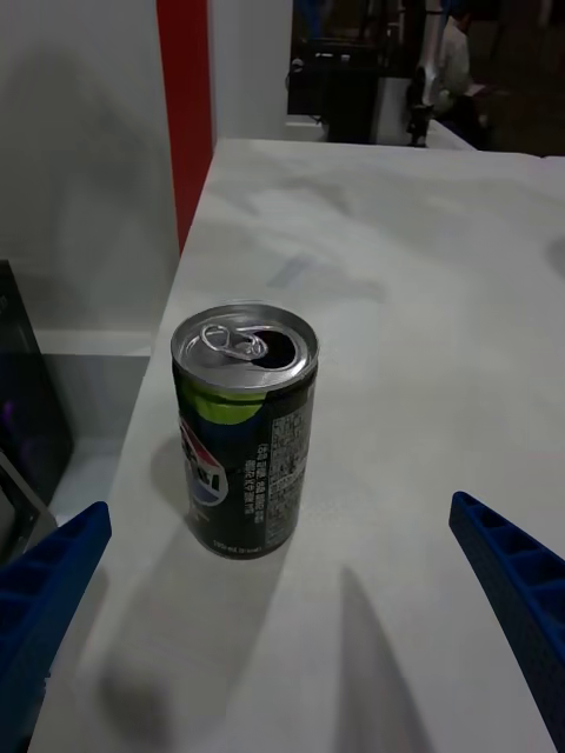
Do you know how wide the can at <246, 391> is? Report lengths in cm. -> Just about 4.7cm.
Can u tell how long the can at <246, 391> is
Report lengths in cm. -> It measures roughly 11.0cm.
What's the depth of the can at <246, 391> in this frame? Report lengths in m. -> 0.144m or so.
